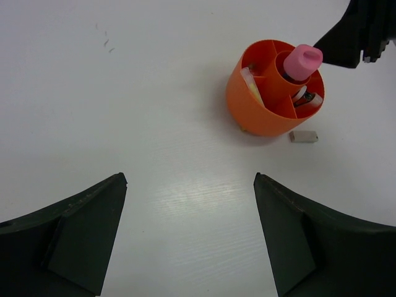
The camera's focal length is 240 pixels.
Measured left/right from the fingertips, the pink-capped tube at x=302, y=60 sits 0.14 m right.
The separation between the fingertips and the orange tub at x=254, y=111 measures 0.25 m.
